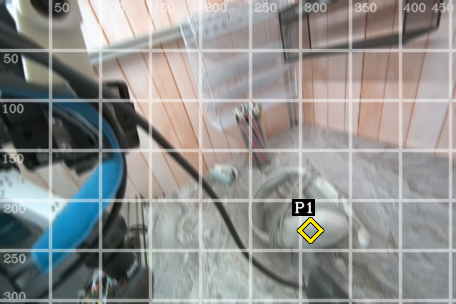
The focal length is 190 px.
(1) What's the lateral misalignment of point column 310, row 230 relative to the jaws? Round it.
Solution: 0.13 m right, approximately.
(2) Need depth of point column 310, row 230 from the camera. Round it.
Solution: 0.30 m, roughly.
